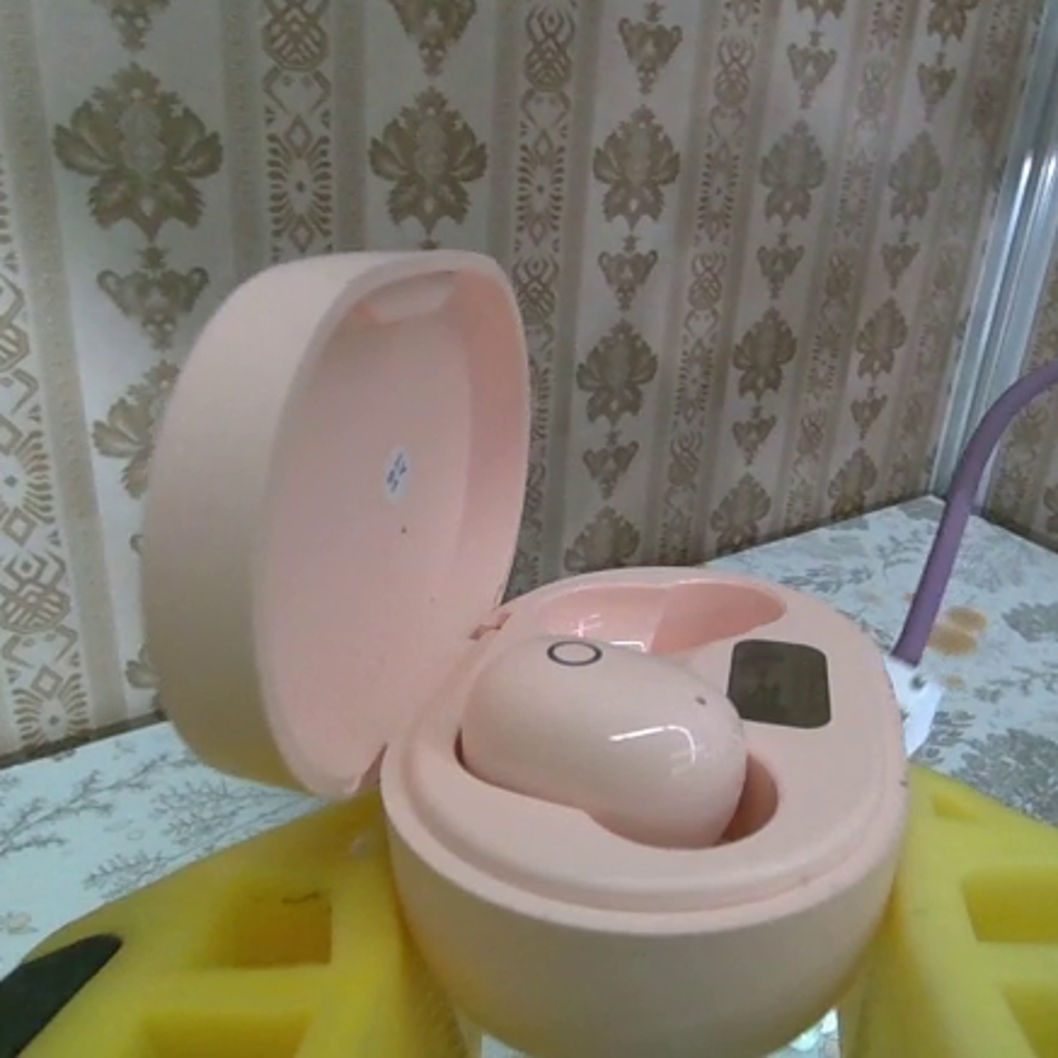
Operator: If a spotlight sweeping sideways lit the seated earbud at (x=587, y=725) first and then the dark rectangle at (x=780, y=683), which way was it moving, left or right?
1. left
2. right
Robot: 2.
Operator: Which way should the pink charging case at (x=345, y=451) be pushed to move it toward the middle of the photo, left or right?
1. right
2. left
Robot: 1.
Operator: After a pan to centre the dark rectangle at (x=780, y=683) that goes twice as far as needed, on which side of centre does the dark rectangle at (x=780, y=683) end up, right or left?
1. left
2. right
Robot: 1.
